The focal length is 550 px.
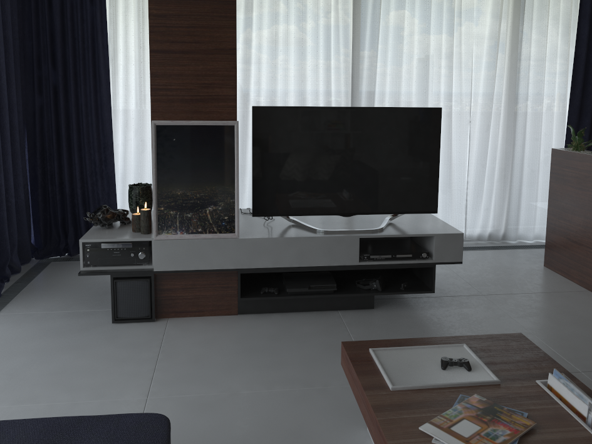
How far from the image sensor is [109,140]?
14.9 feet

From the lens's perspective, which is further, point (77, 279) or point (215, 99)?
point (77, 279)

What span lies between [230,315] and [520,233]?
3.13 metres

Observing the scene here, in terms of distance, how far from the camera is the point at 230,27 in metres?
3.12

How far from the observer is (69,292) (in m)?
3.89

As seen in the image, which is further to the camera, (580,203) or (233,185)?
(580,203)

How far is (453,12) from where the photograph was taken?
183 inches

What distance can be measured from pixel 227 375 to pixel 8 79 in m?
2.81

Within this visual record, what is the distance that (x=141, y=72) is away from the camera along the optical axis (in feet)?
14.7

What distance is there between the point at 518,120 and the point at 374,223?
2196mm

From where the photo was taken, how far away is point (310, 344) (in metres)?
3.13

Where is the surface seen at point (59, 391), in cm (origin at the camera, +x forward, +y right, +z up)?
(265, -108, -77)

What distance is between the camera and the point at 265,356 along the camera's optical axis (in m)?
2.99

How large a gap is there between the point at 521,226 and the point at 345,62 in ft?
7.53

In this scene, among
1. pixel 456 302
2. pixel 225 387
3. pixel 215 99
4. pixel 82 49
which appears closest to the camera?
pixel 225 387

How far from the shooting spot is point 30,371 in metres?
2.82

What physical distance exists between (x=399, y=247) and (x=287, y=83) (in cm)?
187

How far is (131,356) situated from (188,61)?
64.7 inches

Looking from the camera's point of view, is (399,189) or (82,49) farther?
(82,49)

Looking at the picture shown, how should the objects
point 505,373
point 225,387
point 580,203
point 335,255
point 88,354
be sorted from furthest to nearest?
point 580,203 → point 335,255 → point 88,354 → point 225,387 → point 505,373

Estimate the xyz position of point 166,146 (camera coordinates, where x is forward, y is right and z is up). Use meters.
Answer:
(3.21, -0.76, 0.44)

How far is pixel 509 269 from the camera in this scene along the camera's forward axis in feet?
14.6

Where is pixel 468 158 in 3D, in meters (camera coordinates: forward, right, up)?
(5.01, 1.58, 0.58)
